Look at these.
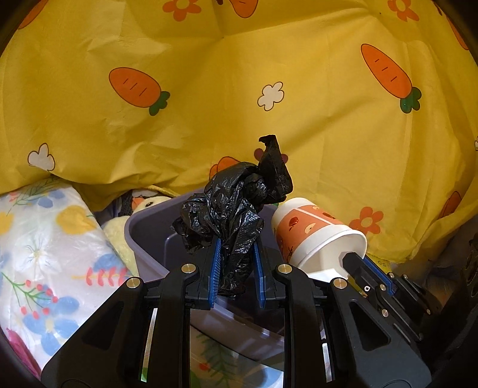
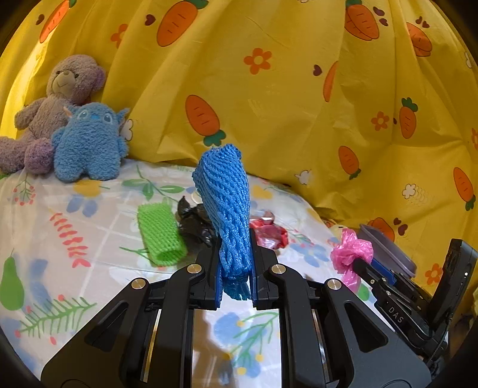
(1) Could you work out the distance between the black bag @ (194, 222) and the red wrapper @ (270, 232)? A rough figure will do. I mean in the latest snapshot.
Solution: 12 centimetres
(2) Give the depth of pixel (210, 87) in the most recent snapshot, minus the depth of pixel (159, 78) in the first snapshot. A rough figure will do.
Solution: 10 centimetres
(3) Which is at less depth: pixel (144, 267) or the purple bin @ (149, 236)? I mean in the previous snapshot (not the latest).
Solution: pixel (144, 267)
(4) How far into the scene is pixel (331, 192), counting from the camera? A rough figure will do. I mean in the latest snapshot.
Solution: 68 centimetres
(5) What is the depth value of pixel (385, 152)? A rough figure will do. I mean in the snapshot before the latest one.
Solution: 27 centimetres
